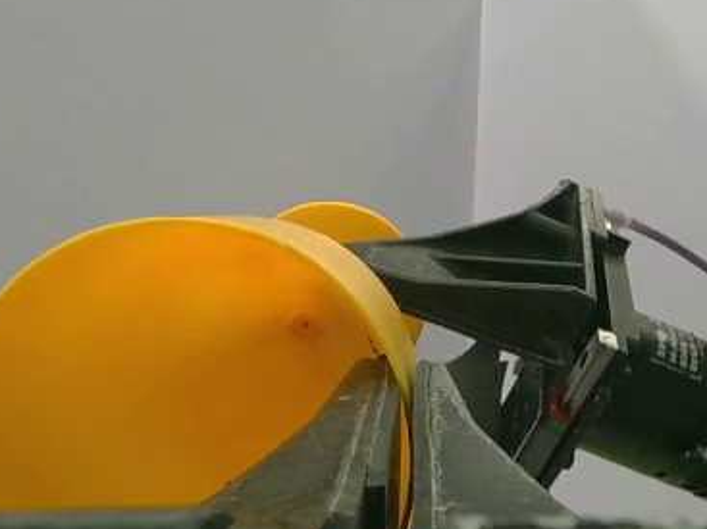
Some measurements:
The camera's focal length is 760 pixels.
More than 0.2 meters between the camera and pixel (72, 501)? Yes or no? No.
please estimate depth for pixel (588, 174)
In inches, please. About 39.4 inches.
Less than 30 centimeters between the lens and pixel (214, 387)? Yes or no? Yes.
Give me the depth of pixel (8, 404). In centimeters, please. About 14.5 centimeters.
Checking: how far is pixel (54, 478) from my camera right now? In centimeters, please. About 14.9 centimeters.
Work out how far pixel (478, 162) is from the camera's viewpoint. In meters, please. About 1.111 meters.
